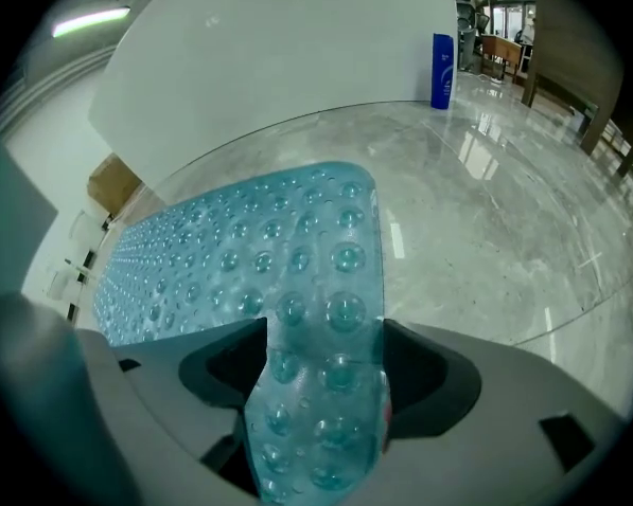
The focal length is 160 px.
What depth does the camera see point (409, 145) at (m)? No need to be exact. Use a full sentence.
=> The camera sees point (409, 145) at a depth of 0.19m.
whats closer to the camera point (408, 128) or point (377, 177)
Use a full sentence.
=> In the depth comparison of point (408, 128) and point (377, 177), the closer one is point (377, 177).
Taking 0.3m as the threshold, is point (425, 270) beyond it from the camera? Write 1 for yes and 0 for no.
=> 0
depth from camera for point (418, 277)
Measure in m. No need to be exact. Use a full sentence.
=> Point (418, 277) is at a depth of 0.12m.
Can you estimate how far point (379, 186) is from point (418, 277) (m)? No need to be exact. Use a full sentence.
=> From point (418, 277) to point (379, 186) it is 0.11m.
